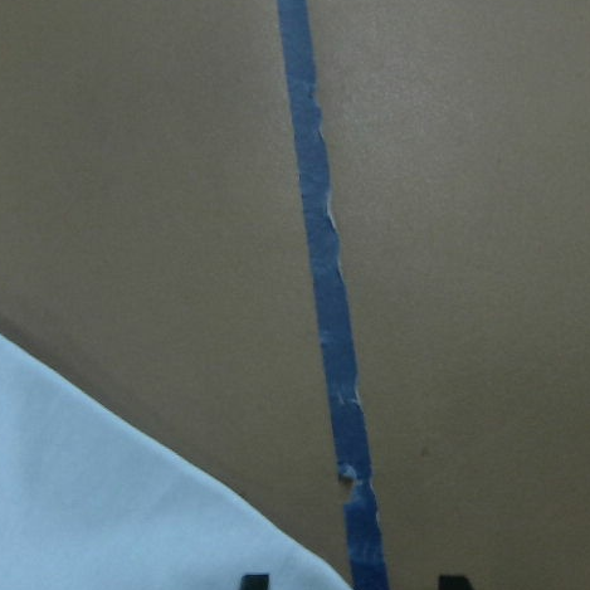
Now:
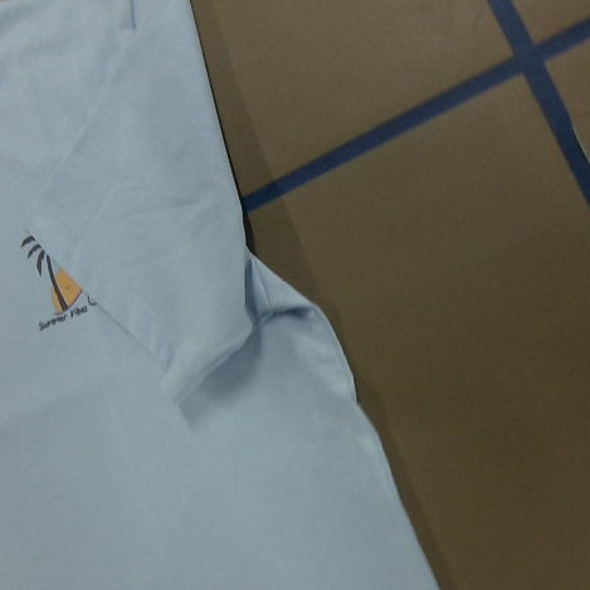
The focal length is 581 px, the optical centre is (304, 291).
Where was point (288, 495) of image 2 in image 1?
out of view
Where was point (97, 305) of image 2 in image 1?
out of view
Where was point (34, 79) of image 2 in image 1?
out of view
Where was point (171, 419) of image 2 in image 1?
out of view
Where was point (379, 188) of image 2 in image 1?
out of view
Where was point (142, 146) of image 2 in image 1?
out of view
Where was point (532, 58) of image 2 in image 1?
out of view
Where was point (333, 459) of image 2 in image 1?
out of view
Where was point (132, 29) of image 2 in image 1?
out of view
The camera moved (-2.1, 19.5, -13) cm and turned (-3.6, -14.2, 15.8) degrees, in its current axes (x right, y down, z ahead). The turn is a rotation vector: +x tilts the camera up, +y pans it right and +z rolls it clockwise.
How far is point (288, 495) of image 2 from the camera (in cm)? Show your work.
Match in image 1: out of view, so can't triangulate
Depth: about 30.7 cm
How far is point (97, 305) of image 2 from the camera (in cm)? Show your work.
Match in image 1: out of view, so can't triangulate
Depth: about 36.0 cm
